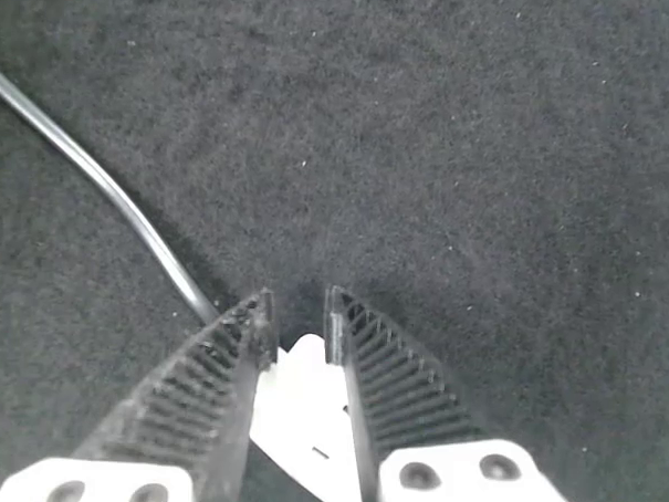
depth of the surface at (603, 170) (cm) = 14.9
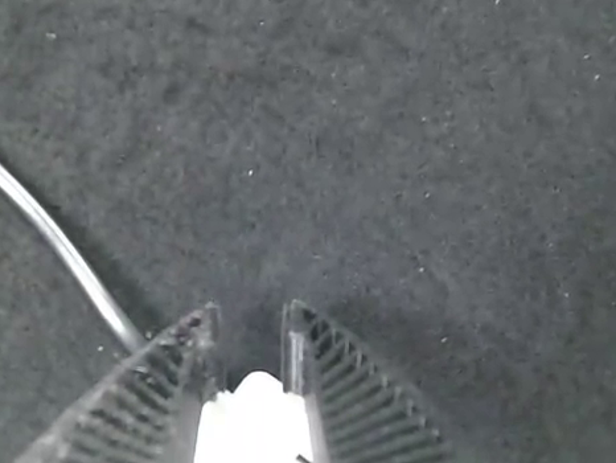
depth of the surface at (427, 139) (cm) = 14.8
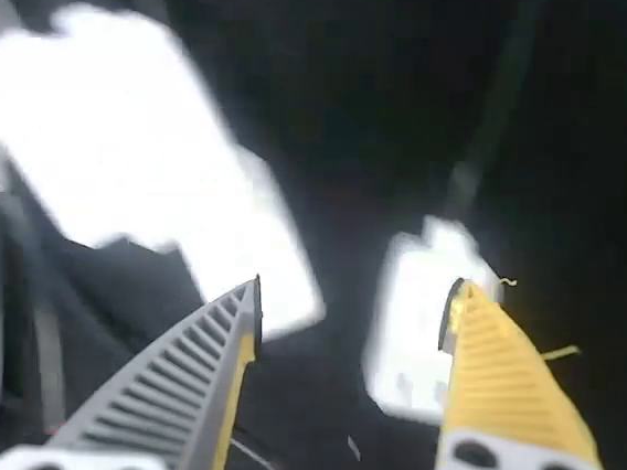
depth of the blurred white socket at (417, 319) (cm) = 16.7
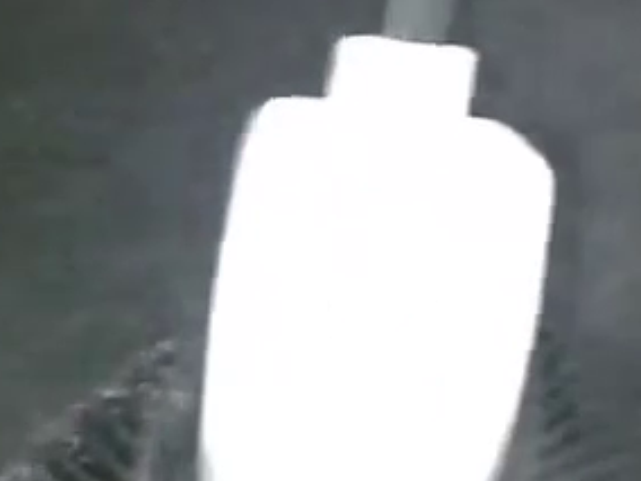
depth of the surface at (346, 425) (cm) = 10.3
